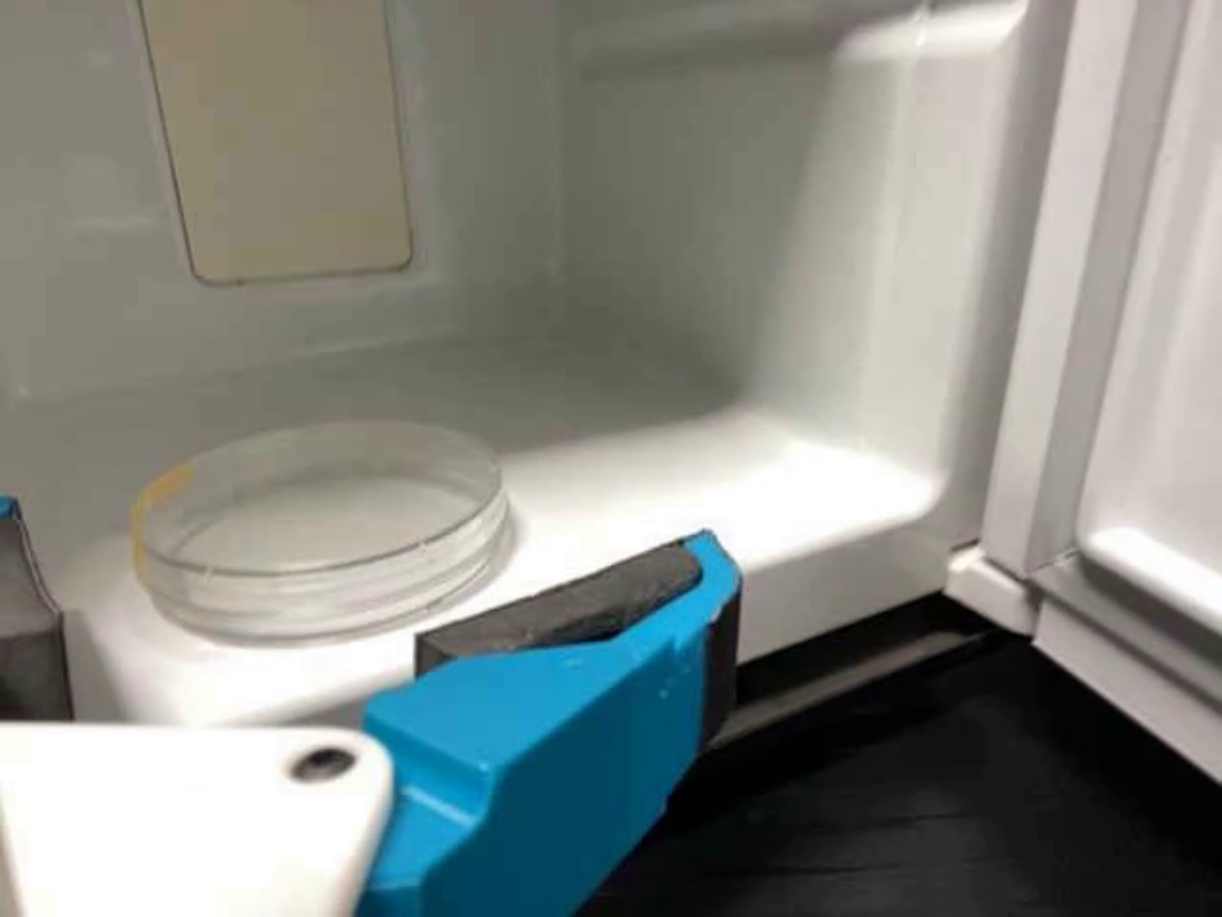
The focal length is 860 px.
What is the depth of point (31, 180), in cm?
37.2
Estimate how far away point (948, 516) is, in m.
0.270
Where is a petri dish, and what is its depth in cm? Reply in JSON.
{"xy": [329, 530], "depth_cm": 25.7}
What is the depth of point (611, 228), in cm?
43.5
